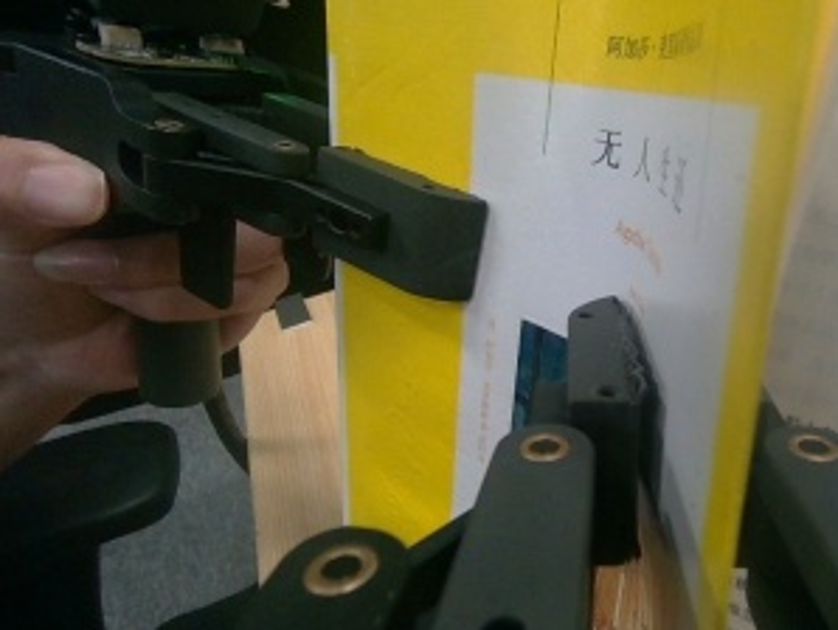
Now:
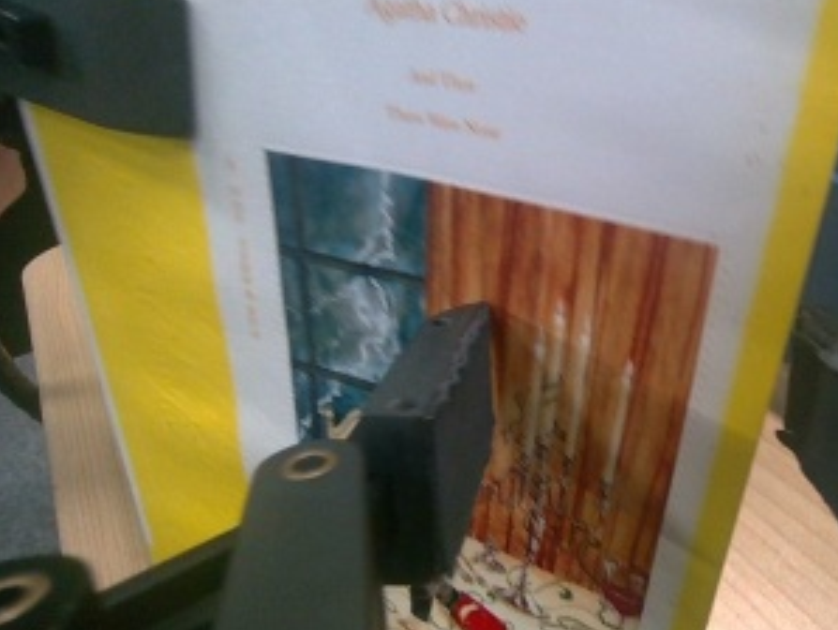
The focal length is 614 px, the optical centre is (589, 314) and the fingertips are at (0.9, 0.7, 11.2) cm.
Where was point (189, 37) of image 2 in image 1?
[485, 230]
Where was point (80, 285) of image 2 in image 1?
[345, 395]
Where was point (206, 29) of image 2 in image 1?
[498, 225]
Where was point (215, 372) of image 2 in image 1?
[439, 481]
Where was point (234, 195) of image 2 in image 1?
[488, 347]
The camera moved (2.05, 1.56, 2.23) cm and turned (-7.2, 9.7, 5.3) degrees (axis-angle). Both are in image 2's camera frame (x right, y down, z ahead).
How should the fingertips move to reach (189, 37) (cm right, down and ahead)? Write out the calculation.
Same point in image 1: (485, 230)
Lens distortion: small
Corrected for the turn = (485, 230) rotated by (7.2, -9.7, -5.3) degrees = (358, 160)
Parallax in x = 358 - 189 = 169 px
Pixels from centre = 358 - 589 = -231 px
Depth = (focal length × move right - pixels from centre × move ahead) / parallax = (614 × 2.05 - (-231) × 2.23) / 169 = (1258.7 - (-515.13)) / 169 = 1773.83 / 169 = 10.5 cm
Right of the camera = (x - centre x) × depth / focal length = (189 - 589) × 10.5 / 614 = -6.8 cm
Down from the camera = (y - centre y) × depth / focal length = (37 - 314) × 10.5 / 614 = -4.7 cm
Offset = (right, down, depth) - fingertips = (-6.8, -4.7, 10.5) - (0.9, 0.7, 11.2) = (-7.7, -5.4, -0.7) cm
Would the fingertips close on that exact spot? no
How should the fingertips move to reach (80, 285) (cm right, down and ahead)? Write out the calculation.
Same point in image 1: (345, 395)
Lens distortion: small
Corrected for the turn = (345, 395) rotated by (7.2, -9.7, -5.3) degrees = (224, 350)
Parallax in x = 224 - 80 = 144 px
Pixels from centre = 224 - 589 = -365 px
Depth = (focal length × move right - pixels from centre × move ahead) / parallax = (614 × 2.05 - (-365) × 2.23) / 144 = (1258.7 - (-813.95)) / 144 = 2072.65 / 144 = 14.4 cm
Right of the camera ≈ -12.1 cm
Down from the camera ≈ -0.7 cm
Offset = (right, down, depth) - fingertips = (-12.1, -0.7, 14.4) - (0.9, 0.7, 11.2) = (-13.0, -1.4, 3.2) cm
Would the fingertips close on that exact spot? no
